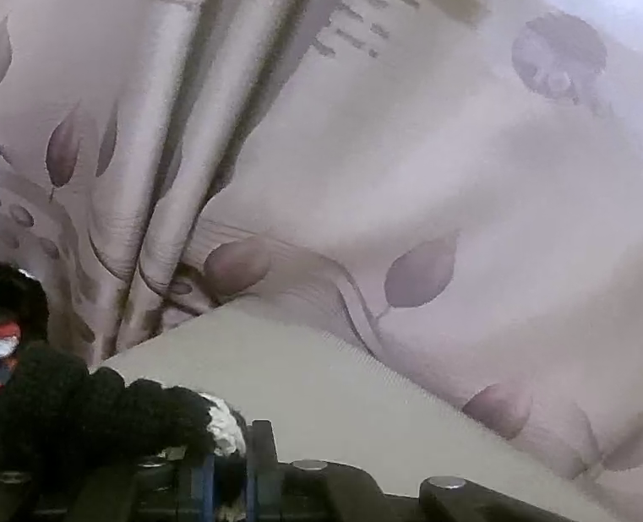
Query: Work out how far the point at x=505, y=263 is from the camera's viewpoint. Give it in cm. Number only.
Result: 54.3
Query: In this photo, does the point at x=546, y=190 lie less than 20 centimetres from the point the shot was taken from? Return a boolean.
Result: false
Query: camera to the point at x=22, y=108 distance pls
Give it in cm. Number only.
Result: 67.8
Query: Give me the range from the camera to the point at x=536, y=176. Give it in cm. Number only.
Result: 51.6
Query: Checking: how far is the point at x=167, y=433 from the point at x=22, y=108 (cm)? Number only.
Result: 69.2
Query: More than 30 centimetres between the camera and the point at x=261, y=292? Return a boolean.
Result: true
